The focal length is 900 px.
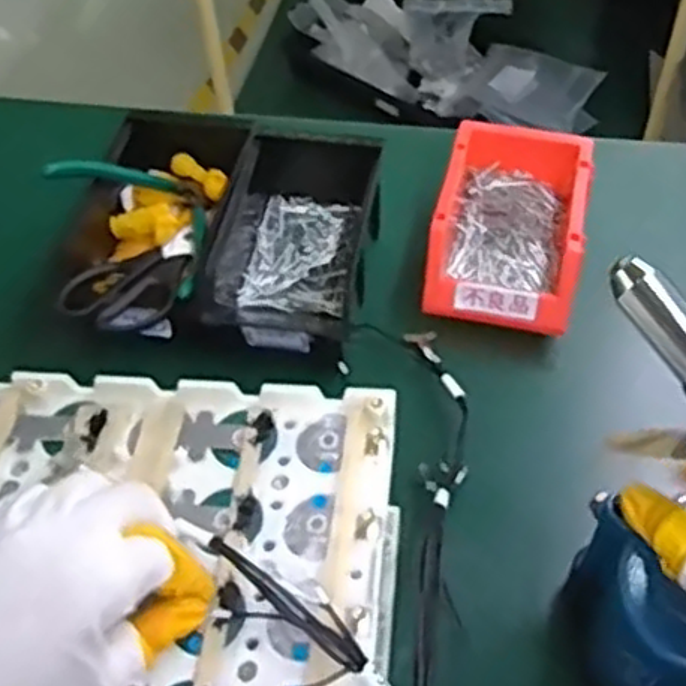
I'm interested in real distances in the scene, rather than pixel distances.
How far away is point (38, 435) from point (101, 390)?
0.121 ft

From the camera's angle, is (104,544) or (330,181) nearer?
(104,544)

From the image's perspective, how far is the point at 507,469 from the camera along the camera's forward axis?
63.3 cm

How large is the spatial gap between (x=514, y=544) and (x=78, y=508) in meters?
0.317

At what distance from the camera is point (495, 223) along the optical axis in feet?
2.277

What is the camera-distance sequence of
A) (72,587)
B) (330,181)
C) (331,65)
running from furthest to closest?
(331,65)
(330,181)
(72,587)

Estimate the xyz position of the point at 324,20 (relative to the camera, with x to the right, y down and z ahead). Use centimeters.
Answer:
(-4.1, -66.7, 180.0)

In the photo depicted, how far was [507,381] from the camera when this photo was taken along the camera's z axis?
67.0 cm

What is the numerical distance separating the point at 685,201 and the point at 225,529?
0.533 meters

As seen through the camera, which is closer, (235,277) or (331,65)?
(235,277)

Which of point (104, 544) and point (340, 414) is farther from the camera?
point (340, 414)

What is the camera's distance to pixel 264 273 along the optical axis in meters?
0.723

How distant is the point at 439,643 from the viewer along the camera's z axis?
22.78 inches

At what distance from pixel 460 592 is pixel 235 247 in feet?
1.038

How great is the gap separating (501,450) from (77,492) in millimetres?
334

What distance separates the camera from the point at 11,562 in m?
0.350

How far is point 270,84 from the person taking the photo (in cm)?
193.8

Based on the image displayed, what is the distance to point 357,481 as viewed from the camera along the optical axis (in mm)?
454

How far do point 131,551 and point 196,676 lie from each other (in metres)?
0.076

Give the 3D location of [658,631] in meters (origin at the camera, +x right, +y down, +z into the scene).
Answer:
(0.153, 0.138, 0.444)

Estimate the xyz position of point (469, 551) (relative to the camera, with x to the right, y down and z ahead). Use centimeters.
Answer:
(8.4, 13.4, 60.7)

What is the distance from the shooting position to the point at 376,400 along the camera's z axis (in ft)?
1.525

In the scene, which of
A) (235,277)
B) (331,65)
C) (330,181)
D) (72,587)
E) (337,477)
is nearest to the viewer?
(72,587)
